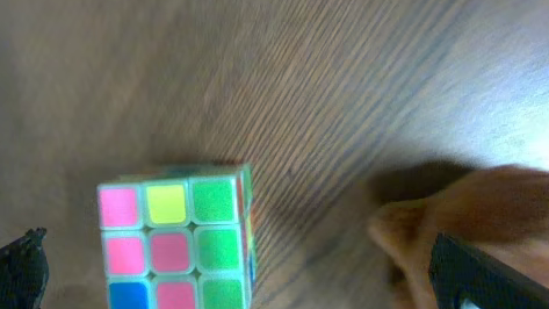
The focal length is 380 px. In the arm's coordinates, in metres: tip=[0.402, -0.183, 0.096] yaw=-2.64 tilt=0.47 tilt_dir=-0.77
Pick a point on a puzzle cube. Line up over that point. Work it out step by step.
Puzzle cube: pixel (174, 217)
Going straight down, the gripper lands at: (250, 206)
Error right in the image ≈ -0.029 m
Error up in the image ≈ -0.003 m
Image right, in the arm's axes = (cos(yaw), sin(yaw)) = (cos(-2.64), sin(-2.64)) = (-0.877, -0.481)
Image up, in the arm's axes = (-sin(yaw), cos(yaw)) = (0.481, -0.877)
Move = error right * image right + error up * image up = -0.029 * (-0.877, -0.481) + (-0.003) * (0.481, -0.877) = (0.024, 0.017) m
New position = tip + move = (0.402, -0.183) + (0.024, 0.017) = (0.426, -0.166) m
Distance to move = sqrt(0.024^2 + 0.017^2) = 0.029 m
Lined up already (within 0.02 m)? 0.029 >= 0.02, so no
